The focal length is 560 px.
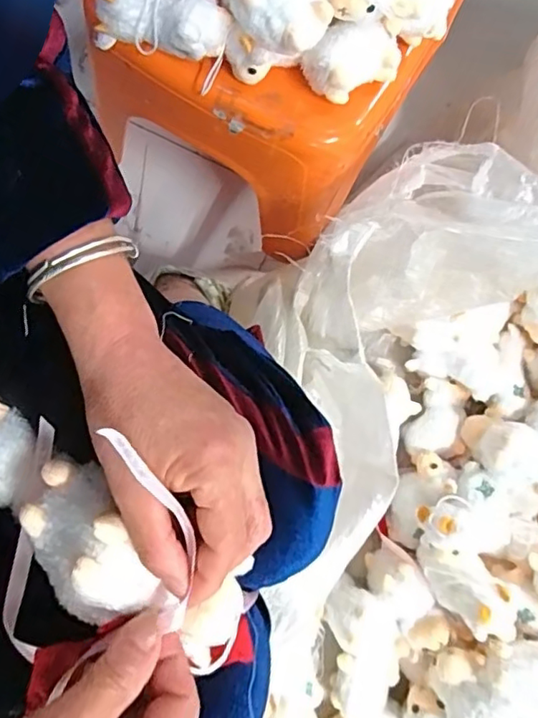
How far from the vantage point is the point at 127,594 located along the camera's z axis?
12.08 inches

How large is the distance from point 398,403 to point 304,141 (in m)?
0.414

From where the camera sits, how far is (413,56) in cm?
51.7

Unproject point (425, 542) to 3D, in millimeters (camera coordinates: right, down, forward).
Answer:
(177, 197, 756)

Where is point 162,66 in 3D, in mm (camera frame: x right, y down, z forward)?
(-102, -282, 480)

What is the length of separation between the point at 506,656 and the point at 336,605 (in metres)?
0.182

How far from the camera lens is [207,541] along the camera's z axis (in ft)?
0.966

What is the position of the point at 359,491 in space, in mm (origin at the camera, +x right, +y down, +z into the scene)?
(83, 116, 613)

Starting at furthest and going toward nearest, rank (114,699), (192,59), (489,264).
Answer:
1. (489,264)
2. (192,59)
3. (114,699)

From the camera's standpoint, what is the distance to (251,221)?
2.610 feet

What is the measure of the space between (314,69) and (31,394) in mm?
360

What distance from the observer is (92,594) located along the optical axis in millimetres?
302

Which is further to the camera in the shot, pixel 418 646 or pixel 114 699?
pixel 418 646

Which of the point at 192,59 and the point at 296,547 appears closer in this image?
the point at 296,547

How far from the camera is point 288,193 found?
0.599 meters

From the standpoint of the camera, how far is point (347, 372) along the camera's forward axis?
62.7cm

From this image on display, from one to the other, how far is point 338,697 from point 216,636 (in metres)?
0.541

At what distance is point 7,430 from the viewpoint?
0.366 meters

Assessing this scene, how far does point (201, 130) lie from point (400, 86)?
201 millimetres

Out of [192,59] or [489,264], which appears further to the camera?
[489,264]

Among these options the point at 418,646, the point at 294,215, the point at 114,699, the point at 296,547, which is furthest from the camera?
the point at 418,646

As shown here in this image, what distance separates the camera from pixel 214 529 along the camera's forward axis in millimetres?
292

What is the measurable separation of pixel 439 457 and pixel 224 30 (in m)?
0.578
